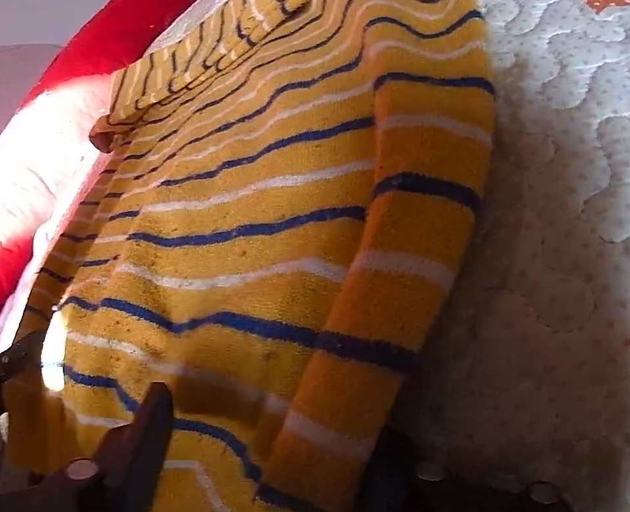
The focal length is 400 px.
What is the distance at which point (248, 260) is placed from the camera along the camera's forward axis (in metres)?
0.145

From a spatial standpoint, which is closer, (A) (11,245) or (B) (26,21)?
(A) (11,245)

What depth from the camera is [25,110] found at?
55.5 cm

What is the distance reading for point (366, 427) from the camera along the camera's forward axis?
83 mm

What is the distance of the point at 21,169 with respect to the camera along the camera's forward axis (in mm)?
536

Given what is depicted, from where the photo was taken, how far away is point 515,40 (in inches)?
4.85

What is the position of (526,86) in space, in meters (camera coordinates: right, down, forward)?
(0.071, -0.056, 0.111)

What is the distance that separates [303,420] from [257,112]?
0.163 metres

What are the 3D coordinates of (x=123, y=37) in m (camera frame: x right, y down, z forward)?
(-0.375, -0.465, 0.678)

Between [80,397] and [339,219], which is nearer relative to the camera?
[339,219]

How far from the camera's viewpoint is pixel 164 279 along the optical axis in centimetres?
17.6

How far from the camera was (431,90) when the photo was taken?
117 mm

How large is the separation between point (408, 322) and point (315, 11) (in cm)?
22.3

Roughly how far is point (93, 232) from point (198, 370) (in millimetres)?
239

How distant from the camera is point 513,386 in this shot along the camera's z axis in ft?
0.273

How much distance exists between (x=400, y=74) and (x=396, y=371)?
0.310 ft

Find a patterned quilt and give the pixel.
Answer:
[617,162]

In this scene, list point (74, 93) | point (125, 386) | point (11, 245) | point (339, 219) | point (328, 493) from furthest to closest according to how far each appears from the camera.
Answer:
point (74, 93)
point (11, 245)
point (125, 386)
point (339, 219)
point (328, 493)
